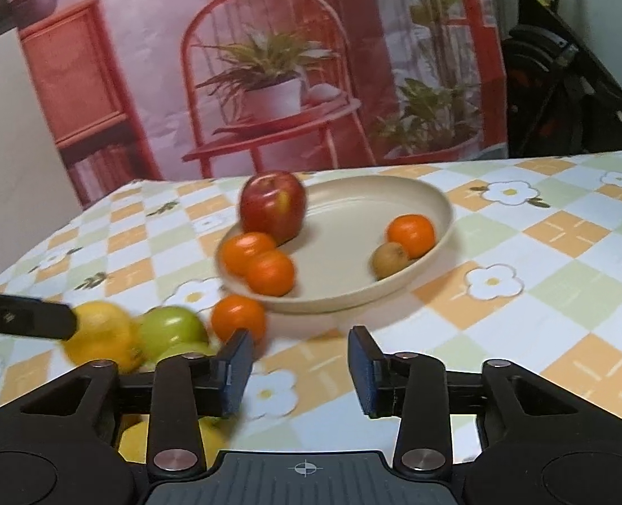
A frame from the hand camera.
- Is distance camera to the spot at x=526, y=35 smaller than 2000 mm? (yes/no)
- Yes
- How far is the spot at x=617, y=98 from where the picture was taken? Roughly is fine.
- Roughly 693 mm
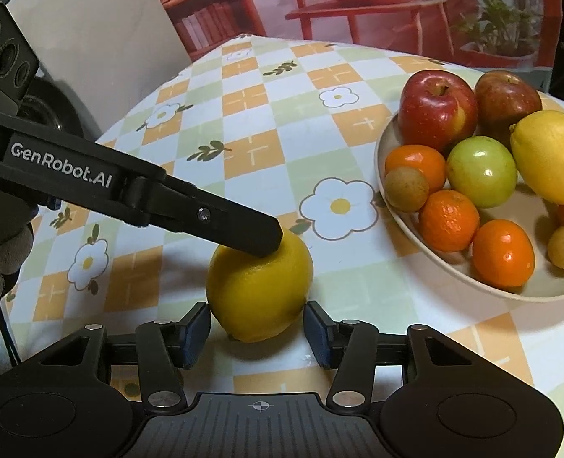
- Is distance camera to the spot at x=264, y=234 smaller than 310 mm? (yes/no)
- Yes
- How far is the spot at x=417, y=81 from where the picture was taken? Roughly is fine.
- Roughly 193 mm
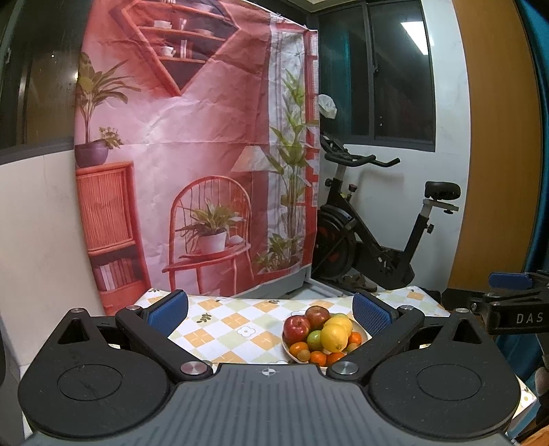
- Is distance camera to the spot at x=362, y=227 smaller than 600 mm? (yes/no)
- No
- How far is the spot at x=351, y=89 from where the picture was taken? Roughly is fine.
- Roughly 1732 mm
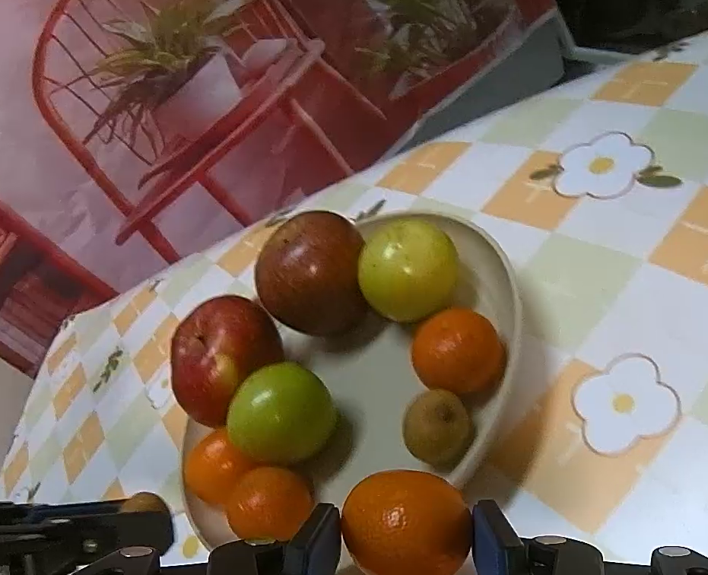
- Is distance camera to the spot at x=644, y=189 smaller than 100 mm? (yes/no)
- No
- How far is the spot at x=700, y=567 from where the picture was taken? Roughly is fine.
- Roughly 71 mm
